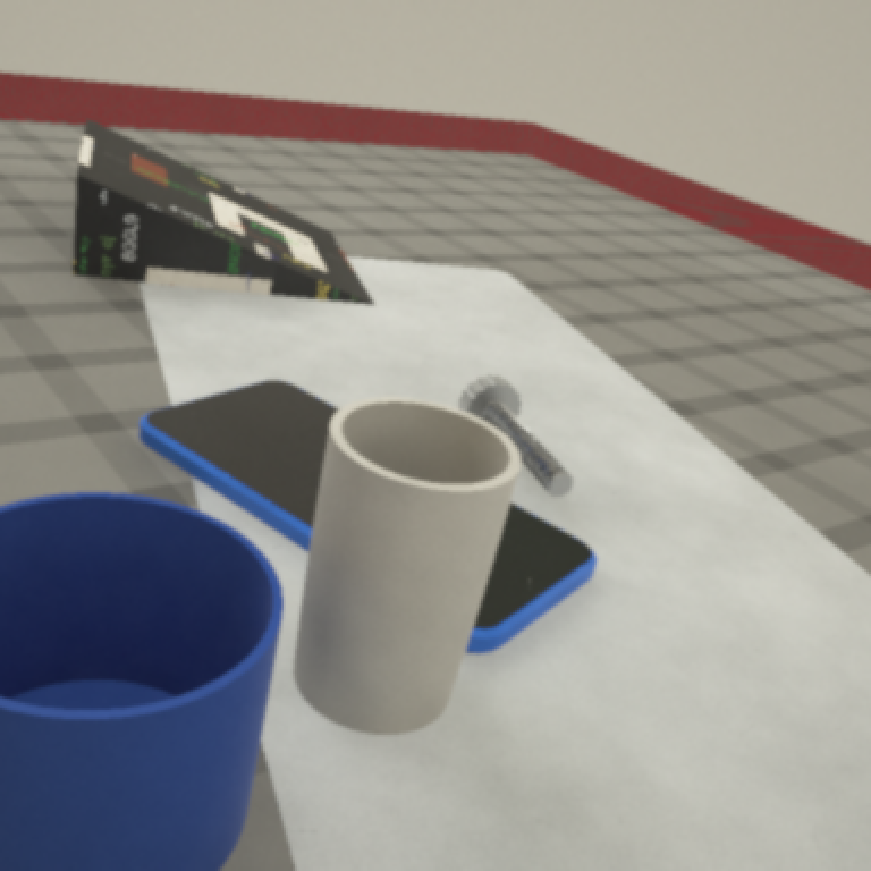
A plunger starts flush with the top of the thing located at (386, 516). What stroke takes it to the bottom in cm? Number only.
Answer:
6
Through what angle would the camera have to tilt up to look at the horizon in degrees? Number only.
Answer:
25
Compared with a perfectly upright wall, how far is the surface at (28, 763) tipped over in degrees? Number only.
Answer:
0
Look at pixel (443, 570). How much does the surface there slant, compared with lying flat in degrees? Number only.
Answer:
89
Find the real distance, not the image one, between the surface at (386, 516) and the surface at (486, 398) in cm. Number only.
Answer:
18
